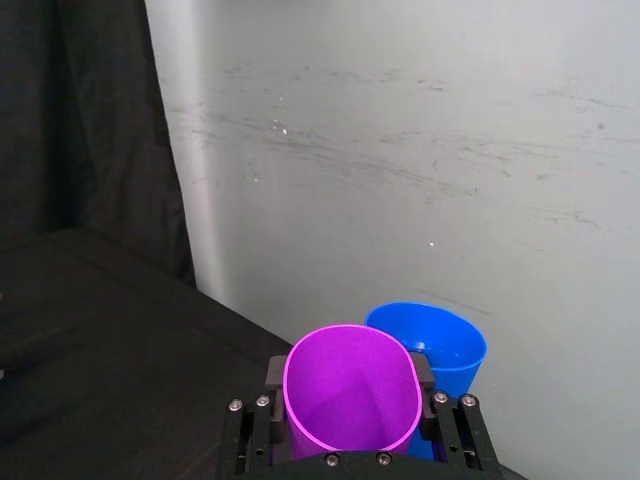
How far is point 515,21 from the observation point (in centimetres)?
47.3

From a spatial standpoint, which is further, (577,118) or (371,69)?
(371,69)

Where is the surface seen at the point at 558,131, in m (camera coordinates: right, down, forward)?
(0.295, -0.135, 0.481)

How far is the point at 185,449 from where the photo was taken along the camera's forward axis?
336 mm

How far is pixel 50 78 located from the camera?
66.6cm

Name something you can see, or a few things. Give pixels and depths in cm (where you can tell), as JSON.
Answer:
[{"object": "purple cup", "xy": [351, 400], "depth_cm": 16.8}, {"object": "blue cup", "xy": [445, 345]}]

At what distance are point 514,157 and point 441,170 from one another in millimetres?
103

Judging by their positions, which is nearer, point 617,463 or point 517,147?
point 517,147

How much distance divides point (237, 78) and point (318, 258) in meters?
0.396

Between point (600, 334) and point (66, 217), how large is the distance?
36.29 inches

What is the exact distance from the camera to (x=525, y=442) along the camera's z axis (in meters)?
0.652

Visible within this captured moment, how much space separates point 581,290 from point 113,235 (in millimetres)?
865

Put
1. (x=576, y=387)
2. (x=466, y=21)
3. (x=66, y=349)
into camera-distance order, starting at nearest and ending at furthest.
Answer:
(x=66, y=349), (x=466, y=21), (x=576, y=387)

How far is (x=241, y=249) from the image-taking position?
3.149 feet

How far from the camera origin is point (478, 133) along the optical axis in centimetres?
54.0

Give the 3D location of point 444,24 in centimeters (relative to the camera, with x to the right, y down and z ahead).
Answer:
(16.7, -28.9, 52.2)

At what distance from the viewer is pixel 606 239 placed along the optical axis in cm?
48.6

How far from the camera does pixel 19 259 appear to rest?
0.639m
